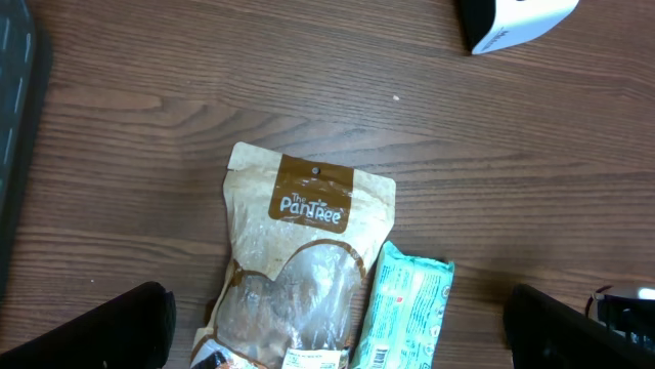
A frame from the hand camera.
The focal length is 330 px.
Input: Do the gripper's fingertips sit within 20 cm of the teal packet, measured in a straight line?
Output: No.
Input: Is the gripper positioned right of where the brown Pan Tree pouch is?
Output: Yes.
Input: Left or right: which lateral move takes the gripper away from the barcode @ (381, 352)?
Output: Left.
